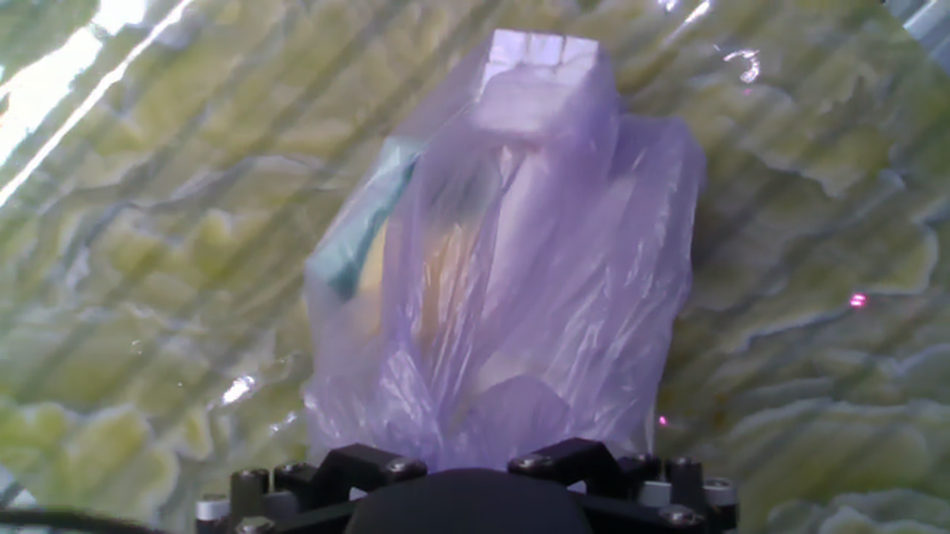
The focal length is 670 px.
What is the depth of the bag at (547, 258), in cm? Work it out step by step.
Real size ≈ 18.0 cm
Opposite edges: (329, 231), (690, 277)
Apparent size = √((690 - 329)² + (277 - 231)²) = 364 px
Depth = focal length × real size / apparent size = 670 × 18.0 / 364 = 33.1 cm
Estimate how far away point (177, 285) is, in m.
0.434
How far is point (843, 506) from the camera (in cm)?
42.3
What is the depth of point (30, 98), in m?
0.427
